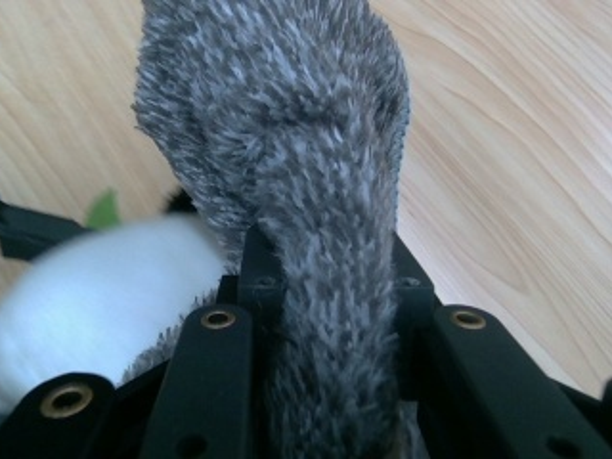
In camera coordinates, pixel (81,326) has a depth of 4.0 inches.
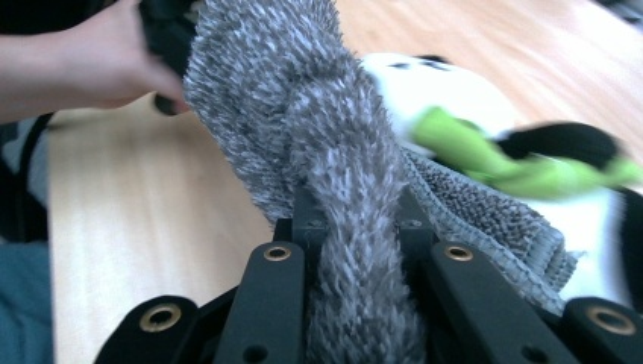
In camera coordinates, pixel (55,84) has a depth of 9.0 inches.
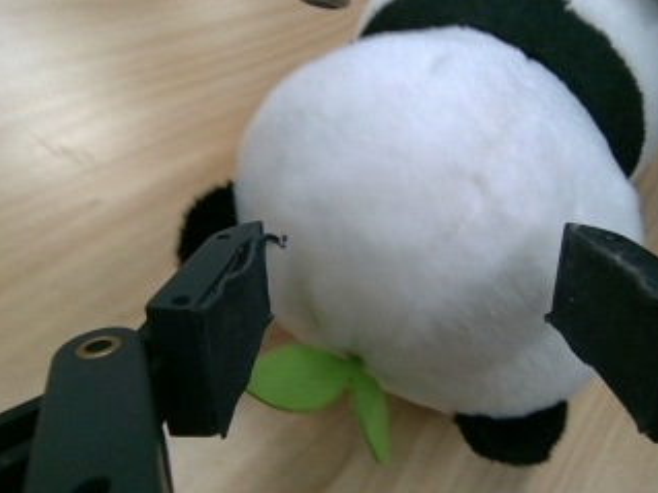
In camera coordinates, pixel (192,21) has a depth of 12.2 inches.
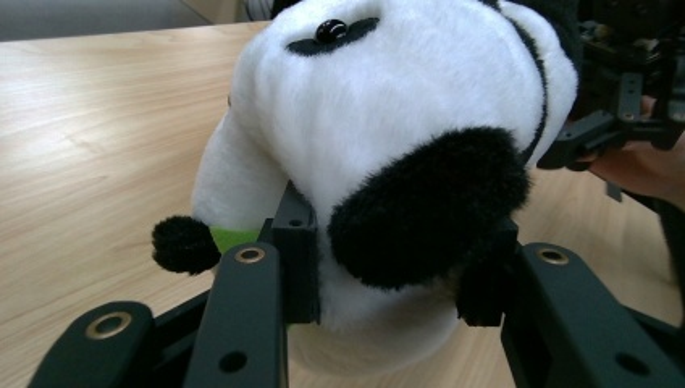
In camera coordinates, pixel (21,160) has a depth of 8.9 inches.
